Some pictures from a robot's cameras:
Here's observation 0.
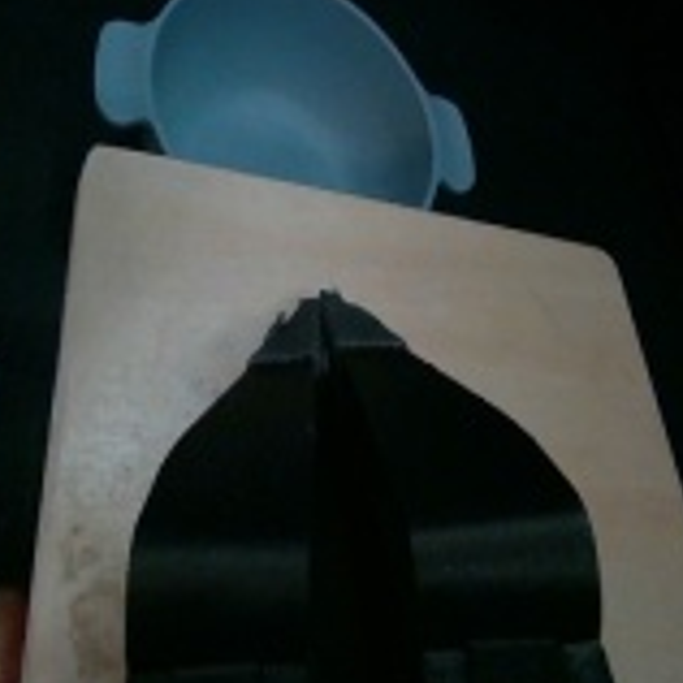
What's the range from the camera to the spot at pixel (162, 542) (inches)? 2.9 in
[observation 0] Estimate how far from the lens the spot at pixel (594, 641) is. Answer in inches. 3.1 in
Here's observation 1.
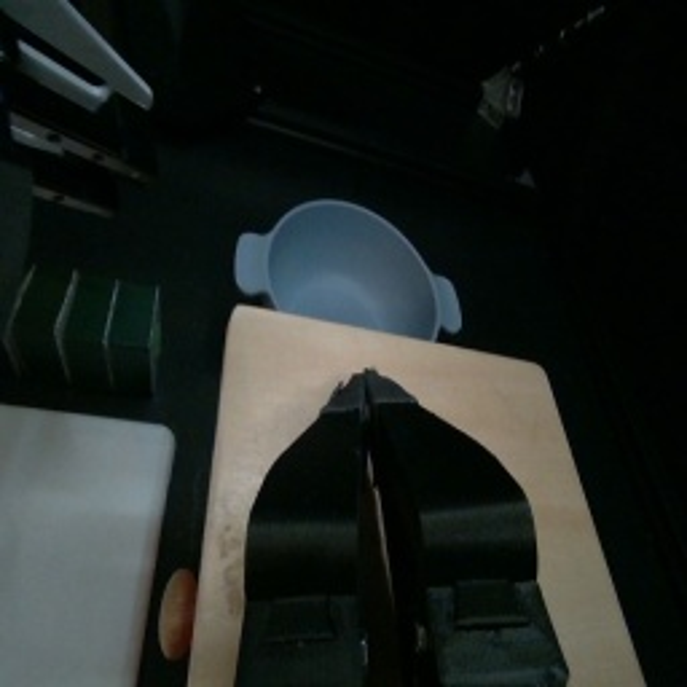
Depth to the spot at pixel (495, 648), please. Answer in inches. 2.6 in
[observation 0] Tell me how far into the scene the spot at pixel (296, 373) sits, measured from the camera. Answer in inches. 4.3 in
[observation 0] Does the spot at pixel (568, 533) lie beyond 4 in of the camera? Nope
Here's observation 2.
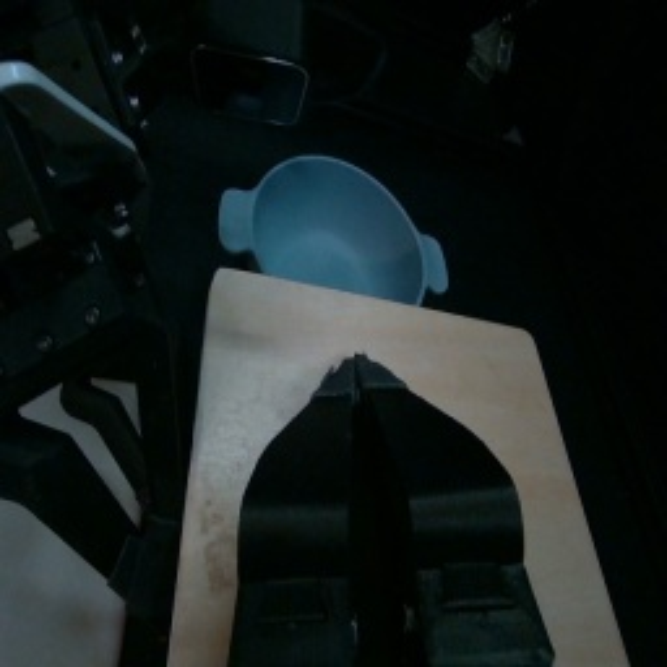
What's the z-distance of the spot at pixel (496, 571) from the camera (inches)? 2.8 in
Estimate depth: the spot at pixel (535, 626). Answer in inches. 2.6 in
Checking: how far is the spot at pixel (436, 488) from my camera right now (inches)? 3.0 in
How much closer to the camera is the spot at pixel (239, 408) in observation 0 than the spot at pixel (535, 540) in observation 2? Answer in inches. 2.0 in
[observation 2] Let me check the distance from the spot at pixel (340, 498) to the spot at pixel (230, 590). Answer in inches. 2.3 in
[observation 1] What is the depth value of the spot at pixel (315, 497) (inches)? 3.1 in
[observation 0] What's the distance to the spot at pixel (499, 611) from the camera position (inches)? 3.0 in
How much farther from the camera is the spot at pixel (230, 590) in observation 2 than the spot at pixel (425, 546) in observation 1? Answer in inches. 1.6 in
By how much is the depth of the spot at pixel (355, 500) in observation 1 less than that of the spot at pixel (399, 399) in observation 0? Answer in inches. 0.9 in
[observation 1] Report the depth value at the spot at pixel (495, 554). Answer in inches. 2.8 in
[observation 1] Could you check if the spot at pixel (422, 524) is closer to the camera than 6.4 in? Yep
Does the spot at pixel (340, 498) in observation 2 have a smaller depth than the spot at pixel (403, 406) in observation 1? Yep
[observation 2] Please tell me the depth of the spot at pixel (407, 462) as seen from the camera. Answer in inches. 3.3 in
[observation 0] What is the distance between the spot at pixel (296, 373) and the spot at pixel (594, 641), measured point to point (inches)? 2.0 in
